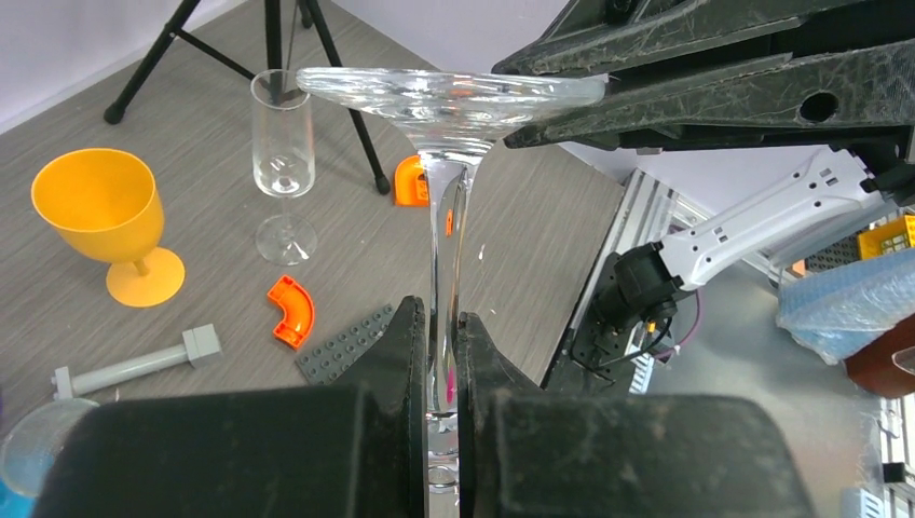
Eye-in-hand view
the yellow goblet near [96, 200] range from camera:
42 cm
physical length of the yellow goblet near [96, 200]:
18 cm
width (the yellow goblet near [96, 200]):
8 cm
